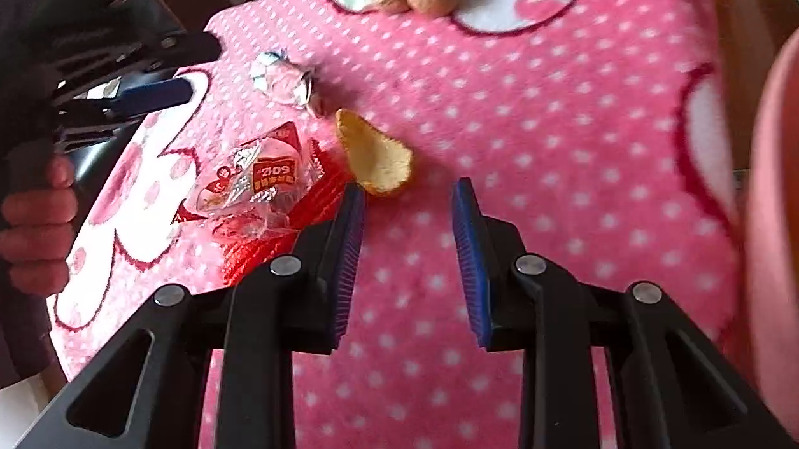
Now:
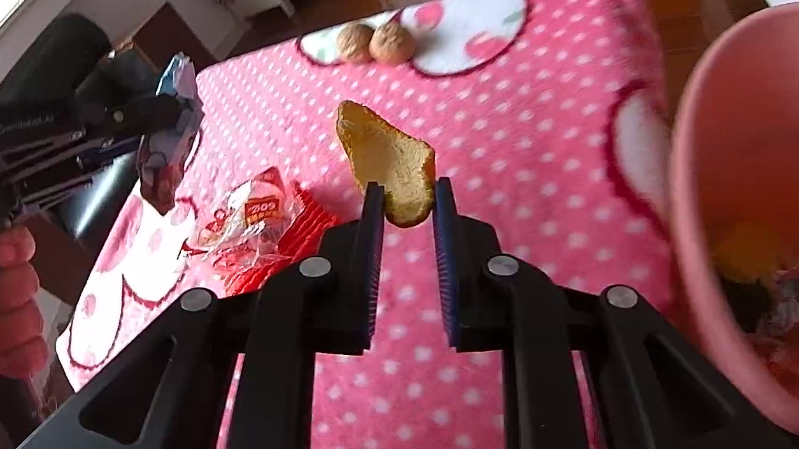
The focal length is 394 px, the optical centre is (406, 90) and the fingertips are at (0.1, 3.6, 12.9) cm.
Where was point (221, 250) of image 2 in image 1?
[222, 216]
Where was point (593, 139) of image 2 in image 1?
[662, 123]
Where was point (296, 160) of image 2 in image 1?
[314, 115]
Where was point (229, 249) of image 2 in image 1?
[232, 215]
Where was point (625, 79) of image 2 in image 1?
[695, 61]
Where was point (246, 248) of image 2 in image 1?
[251, 216]
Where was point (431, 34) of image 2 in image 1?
out of view
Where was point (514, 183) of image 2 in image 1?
[571, 164]
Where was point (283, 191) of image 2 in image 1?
[299, 151]
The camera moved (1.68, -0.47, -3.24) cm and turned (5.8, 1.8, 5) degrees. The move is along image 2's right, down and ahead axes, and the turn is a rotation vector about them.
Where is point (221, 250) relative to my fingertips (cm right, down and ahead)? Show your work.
Same point in image 1: (222, 216)
Lens distortion: too large to triangulate
Depth ≈ 20.3 cm
Right of the camera ≈ -11.2 cm
Down from the camera ≈ 9.6 cm
Offset = (right, down, depth) − fingertips = (-11.2, 9.6, 20.3) − (0.1, 3.6, 12.9) = (-11.3, 6.0, 7.4) cm
If I closed now, would that point be between the fingertips? no
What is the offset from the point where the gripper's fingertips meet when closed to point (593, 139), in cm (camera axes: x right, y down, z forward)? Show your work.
Same point in image 1: (662, 123)
Lens distortion: too large to triangulate
Depth ≈ 18.7 cm
Right of the camera ≈ 9.7 cm
Down from the camera ≈ 2.5 cm
Offset = (right, down, depth) − fingertips = (9.7, 2.5, 18.7) − (0.1, 3.6, 12.9) = (9.6, -1.1, 5.8) cm
If I closed now, would that point be between the fingertips? no
